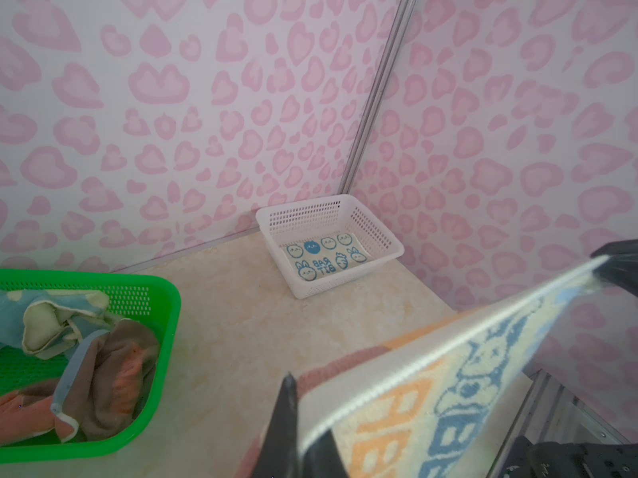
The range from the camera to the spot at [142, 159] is 50.7 cm.
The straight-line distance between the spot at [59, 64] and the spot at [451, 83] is 79.7 cm.
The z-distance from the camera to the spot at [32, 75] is 34.7 cm.
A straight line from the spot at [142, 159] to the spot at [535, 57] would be 82.3 cm long.
